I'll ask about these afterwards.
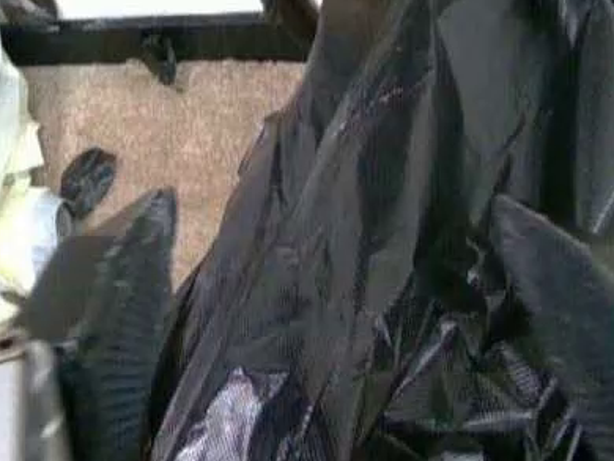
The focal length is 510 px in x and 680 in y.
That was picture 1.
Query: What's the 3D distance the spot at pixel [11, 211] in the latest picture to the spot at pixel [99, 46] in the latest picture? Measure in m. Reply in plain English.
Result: I'd say 0.175 m.
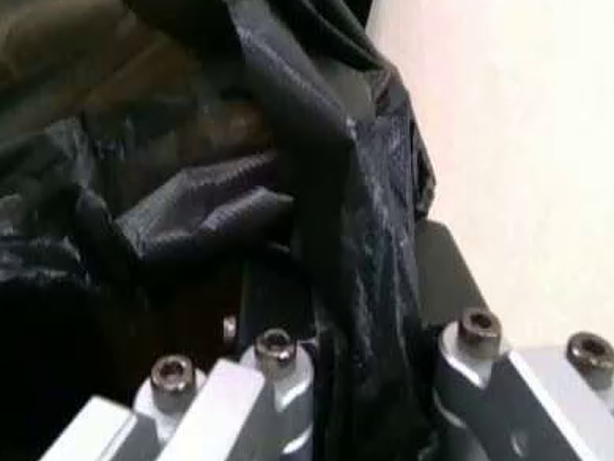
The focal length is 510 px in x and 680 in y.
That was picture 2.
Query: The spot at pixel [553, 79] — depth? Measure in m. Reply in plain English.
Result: Approximately 0.376 m.
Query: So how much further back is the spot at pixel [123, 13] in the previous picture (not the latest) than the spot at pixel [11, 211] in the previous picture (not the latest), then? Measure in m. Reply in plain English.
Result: by 0.072 m
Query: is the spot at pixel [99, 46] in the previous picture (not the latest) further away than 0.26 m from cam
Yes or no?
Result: yes
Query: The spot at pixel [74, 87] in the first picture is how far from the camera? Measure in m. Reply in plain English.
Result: 0.556 m from the camera.
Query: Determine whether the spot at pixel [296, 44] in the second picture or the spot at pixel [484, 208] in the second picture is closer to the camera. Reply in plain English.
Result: The spot at pixel [296, 44] in the second picture is closer.
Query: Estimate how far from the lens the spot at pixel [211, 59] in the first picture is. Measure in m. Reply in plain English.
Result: The depth is 0.538 m.
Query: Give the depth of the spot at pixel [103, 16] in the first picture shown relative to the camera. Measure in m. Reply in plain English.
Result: I'd estimate 0.537 m.
